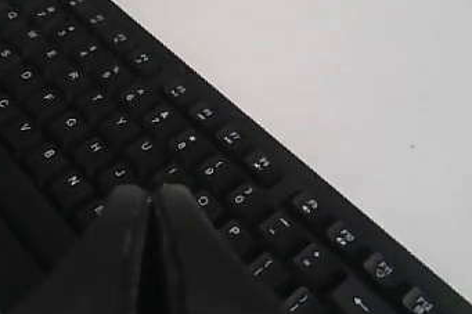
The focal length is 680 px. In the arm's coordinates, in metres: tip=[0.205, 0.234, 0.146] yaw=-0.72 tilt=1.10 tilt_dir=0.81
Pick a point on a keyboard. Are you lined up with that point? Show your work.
Keyboard: pixel (18, 82)
Where the gripper would land if it went straight down: below the image
Error right in the image ≈ -0.048 m
Error up in the image ≈ 0.169 m
Image right, in the arm's axes = (cos(yaw), sin(yaw)) = (cos(-0.72), sin(-0.72)) = (0.752, -0.659)
Image up, in the arm's axes = (-sin(yaw), cos(yaw)) = (0.659, 0.752)
Move = error right × image right + error up × image up = -0.048 × (0.752, -0.659) + 0.169 × (0.659, 0.752) = (0.075, 0.159) m
New position = tip + move = (0.205, 0.234) + (0.075, 0.159) = (0.280, 0.393) m
Length of the move = √(0.075² + 0.159²) = 0.176 m
Lined up (within 0.02 m)? 0.176 ≥ 0.02, so no
